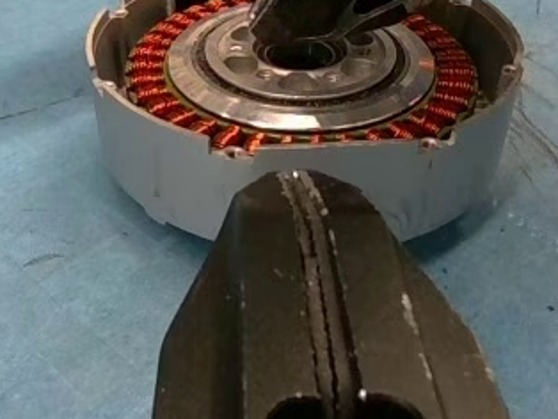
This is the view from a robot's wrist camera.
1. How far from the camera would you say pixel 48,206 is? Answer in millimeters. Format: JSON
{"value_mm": 149}
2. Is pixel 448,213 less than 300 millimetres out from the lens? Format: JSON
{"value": true}
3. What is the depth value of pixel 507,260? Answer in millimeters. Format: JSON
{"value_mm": 139}
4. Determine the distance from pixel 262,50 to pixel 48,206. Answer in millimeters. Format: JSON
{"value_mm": 57}
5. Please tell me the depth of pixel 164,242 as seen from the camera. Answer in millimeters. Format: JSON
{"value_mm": 143}
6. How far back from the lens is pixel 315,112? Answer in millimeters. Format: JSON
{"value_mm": 131}
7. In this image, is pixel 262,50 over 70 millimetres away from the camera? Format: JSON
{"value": true}
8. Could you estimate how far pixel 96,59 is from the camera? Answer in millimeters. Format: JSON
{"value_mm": 138}
